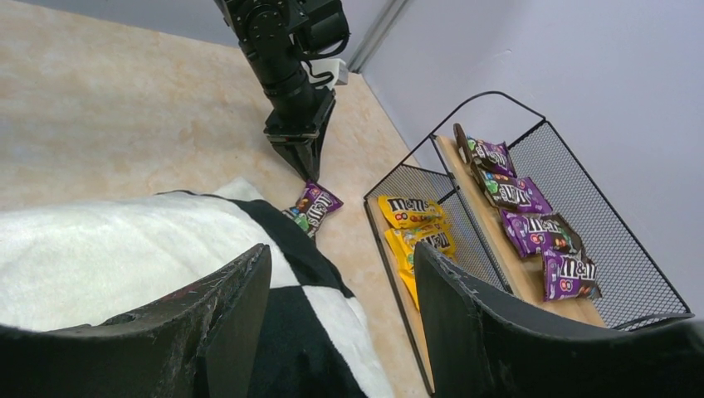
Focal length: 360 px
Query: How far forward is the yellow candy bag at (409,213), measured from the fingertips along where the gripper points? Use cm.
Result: The yellow candy bag at (409,213): 27.3 centimetres.
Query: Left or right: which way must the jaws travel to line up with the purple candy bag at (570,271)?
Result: Going by the photo, right.
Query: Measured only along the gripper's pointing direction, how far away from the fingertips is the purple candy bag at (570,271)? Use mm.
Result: 111 millimetres along the approach axis.
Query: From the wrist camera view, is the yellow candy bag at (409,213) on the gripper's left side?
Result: No
